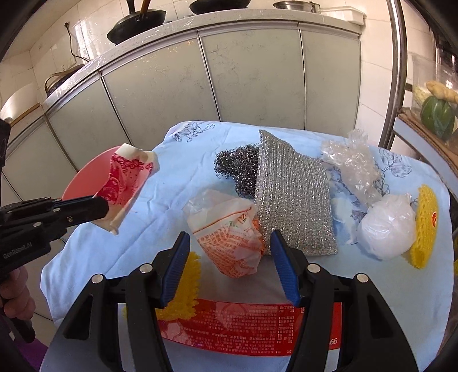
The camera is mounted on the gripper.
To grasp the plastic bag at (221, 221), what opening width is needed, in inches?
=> That'd be about 1.6 inches.
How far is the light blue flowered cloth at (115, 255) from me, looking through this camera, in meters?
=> 0.171 meters, roughly.
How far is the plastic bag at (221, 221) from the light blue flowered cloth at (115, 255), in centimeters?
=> Roughly 15.9 centimeters.
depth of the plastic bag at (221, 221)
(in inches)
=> Maybe 4.4 inches.
